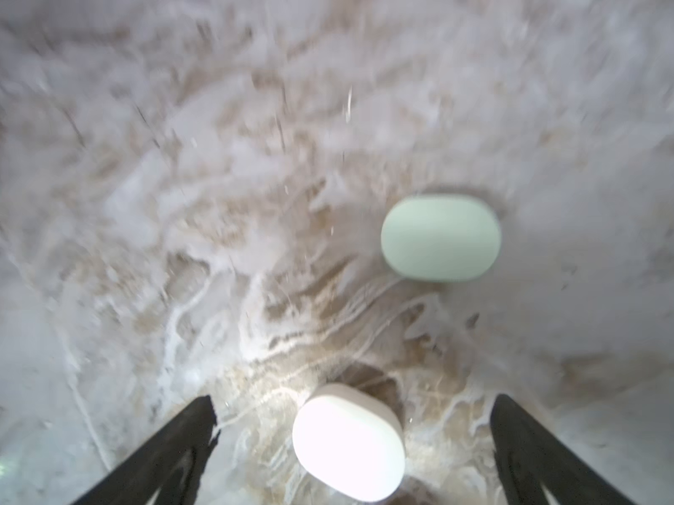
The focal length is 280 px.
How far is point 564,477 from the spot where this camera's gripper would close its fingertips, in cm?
5.7

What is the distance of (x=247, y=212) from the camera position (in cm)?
19.2

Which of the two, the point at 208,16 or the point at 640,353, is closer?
the point at 640,353

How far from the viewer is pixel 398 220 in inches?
5.76

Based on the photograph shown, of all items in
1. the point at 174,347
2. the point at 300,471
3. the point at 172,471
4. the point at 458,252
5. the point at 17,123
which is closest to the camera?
the point at 172,471

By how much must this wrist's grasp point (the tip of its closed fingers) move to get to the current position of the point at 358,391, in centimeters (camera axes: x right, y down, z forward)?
(0.8, 2.6, 7.1)

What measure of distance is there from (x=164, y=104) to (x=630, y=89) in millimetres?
297

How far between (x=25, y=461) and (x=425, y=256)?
304mm

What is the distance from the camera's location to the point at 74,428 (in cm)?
20.7

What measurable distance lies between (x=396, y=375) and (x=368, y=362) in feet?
0.056

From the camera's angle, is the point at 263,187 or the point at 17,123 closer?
the point at 263,187

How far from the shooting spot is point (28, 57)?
0.243 meters

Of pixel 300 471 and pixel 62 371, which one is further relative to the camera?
pixel 62 371

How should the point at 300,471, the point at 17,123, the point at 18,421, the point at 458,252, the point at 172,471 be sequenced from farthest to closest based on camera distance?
the point at 17,123
the point at 18,421
the point at 300,471
the point at 458,252
the point at 172,471

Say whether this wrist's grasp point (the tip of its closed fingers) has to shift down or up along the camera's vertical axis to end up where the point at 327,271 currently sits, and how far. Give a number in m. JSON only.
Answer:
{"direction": "up", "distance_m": 0.039}

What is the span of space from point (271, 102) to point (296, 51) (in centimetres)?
3.7

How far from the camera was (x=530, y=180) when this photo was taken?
0.156 m

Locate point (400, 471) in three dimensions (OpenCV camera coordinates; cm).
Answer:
(3.2, 10.0, 13.7)

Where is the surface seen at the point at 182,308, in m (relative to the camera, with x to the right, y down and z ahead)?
(-0.103, 0.035, 0.196)

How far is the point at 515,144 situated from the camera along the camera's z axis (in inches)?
6.28

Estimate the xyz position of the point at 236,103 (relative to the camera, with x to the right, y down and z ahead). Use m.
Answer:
(-0.069, -0.097, 0.200)

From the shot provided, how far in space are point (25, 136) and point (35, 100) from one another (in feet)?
0.090

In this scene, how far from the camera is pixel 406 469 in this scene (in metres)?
0.159

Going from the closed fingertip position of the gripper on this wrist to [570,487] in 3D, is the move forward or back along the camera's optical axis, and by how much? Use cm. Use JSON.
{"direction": "back", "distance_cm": 3.6}

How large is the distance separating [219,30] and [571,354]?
29.8cm

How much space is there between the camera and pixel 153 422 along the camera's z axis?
0.194 m

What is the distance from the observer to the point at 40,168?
0.757 ft
